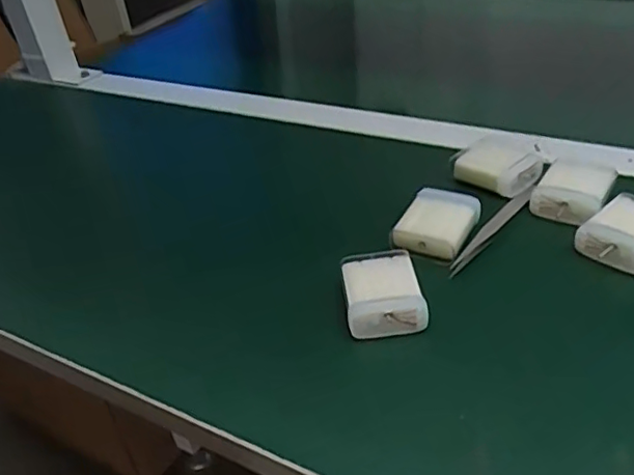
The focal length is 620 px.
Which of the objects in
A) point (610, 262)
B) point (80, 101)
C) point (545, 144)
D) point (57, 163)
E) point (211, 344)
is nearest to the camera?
point (610, 262)

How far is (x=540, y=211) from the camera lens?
1.311 feet

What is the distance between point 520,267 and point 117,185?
583 mm

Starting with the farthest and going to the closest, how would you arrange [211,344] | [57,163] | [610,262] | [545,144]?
[211,344], [57,163], [545,144], [610,262]

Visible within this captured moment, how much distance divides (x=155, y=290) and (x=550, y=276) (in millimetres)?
738

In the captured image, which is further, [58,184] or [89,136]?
[58,184]

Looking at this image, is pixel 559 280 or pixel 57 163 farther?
pixel 57 163

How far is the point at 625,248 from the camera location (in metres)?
0.350

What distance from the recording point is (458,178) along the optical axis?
447 mm

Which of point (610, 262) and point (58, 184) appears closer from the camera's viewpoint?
point (610, 262)

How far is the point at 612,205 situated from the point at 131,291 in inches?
31.34

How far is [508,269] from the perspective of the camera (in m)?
0.391

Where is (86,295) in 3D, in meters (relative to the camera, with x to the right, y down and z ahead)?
(-0.380, 0.095, 1.025)

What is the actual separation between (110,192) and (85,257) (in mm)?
184

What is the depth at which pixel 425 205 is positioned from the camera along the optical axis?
1.293ft

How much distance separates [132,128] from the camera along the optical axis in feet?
2.269

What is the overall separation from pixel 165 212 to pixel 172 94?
0.238m

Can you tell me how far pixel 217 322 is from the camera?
3.245 ft

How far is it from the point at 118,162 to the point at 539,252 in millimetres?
552

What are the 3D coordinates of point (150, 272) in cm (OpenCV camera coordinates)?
(-25.5, 5.3, 95.2)

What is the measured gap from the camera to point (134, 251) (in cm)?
92.4

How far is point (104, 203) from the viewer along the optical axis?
851 millimetres

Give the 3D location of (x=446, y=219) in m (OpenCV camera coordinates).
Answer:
(0.080, -0.011, 0.381)
